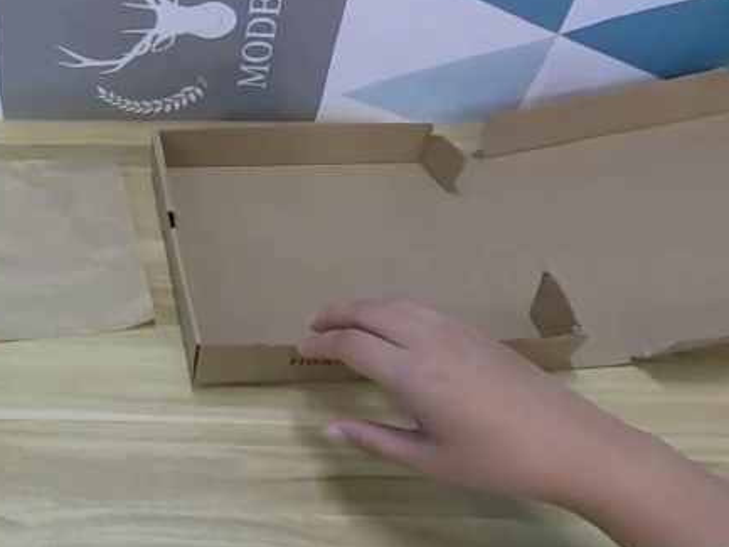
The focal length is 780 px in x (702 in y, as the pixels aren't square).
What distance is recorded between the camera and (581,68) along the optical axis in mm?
761

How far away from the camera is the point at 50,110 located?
2.230ft

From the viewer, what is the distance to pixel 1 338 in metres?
0.497

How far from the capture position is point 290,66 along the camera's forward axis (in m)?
0.692

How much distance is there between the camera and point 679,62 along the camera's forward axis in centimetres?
77.8

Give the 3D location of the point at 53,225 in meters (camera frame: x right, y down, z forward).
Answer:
(-0.233, -0.037, 0.576)

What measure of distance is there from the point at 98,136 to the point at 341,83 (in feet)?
0.746

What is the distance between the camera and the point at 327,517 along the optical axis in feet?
1.549

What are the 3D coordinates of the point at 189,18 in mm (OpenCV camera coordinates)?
(-136, -235, 626)

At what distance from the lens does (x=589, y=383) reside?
0.592 meters

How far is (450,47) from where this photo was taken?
0.713 meters

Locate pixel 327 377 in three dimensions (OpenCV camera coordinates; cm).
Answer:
(-2.5, 7.3, 53.2)

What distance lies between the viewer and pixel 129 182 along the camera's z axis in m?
0.629
